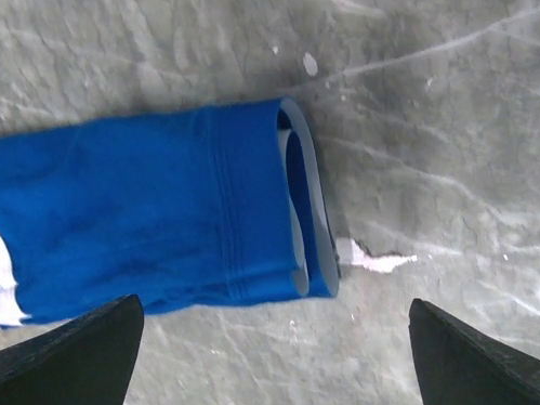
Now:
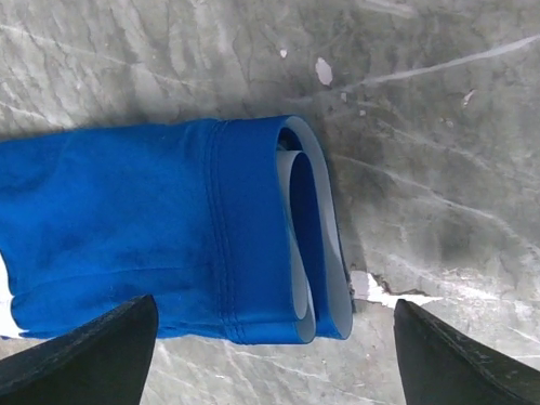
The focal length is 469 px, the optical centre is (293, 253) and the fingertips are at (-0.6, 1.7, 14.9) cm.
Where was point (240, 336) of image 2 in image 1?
[243, 296]
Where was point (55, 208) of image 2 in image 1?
[63, 194]
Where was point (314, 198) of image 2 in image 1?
[304, 175]
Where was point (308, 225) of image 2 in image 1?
[300, 198]
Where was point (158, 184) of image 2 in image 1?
[168, 163]
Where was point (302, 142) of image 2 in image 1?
[293, 124]
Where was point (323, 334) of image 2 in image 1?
[313, 294]
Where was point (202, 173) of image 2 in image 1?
[211, 150]
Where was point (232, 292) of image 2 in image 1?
[238, 251]
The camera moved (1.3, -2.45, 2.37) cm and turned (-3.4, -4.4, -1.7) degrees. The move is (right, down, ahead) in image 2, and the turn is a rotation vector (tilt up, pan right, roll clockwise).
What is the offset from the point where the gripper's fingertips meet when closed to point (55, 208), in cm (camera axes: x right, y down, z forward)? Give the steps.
Match in image 1: (63, 194)
Lens distortion: small
With the camera's turn undone = (63, 194) rotated by (3.4, 4.4, 1.7) degrees = (106, 162)
Parallax in x = 106 - 55 = 51 px
Pixels from centre = 106 - 293 = -187 px
Depth = (focal length · move right - pixels from centre · move ahead) / parallax = (469 · 1.3 - (-187) · 2.37) / 51 = (609.7 - (-443.19)) / 51 = 1052.89 / 51 = 20.6 cm
Right of the camera = (x - centre x) · depth / focal length = (55 - 293) · 20.6 / 469 = -10.5 cm
Down from the camera = (y - centre y) · depth / focal length = (208 - 253) · 20.6 / 469 = -2.0 cm
Offset = (right, down, depth) - fingertips = (-10.5, -2.0, 20.6) - (-0.6, 1.7, 14.9) = (-9.9, -3.7, 5.7) cm
Is that point where the fingertips would close? no
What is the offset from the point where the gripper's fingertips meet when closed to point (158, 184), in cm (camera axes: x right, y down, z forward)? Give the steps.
Match in image 1: (168, 163)
Lens distortion: small
With the camera's turn undone = (168, 163) rotated by (3.4, 4.4, 1.7) degrees = (208, 132)
Parallax in y = 132 - 184 = -52 px
Pixels from centre = 132 - 253 = -121 px
Depth = (focal length · move down - pixels from centre · move ahead) / parallax = (469 · (-2.45) - (-121) · 2.37) / (-52) = (-1149.05 - (-286.77)) / (-52) = -862.28 / (-52) = 16.6 cm
Right of the camera = (x - centre x) · depth / focal length = (158 - 293) · 16.6 / 469 = -4.8 cm
Down from the camera = (y - centre y) · depth / focal length = (184 - 253) · 16.6 / 469 = -2.4 cm
Offset = (right, down, depth) - fingertips = (-4.8, -2.4, 16.6) - (-0.6, 1.7, 14.9) = (-4.2, -4.1, 1.7) cm
Is that point where the fingertips would close? no
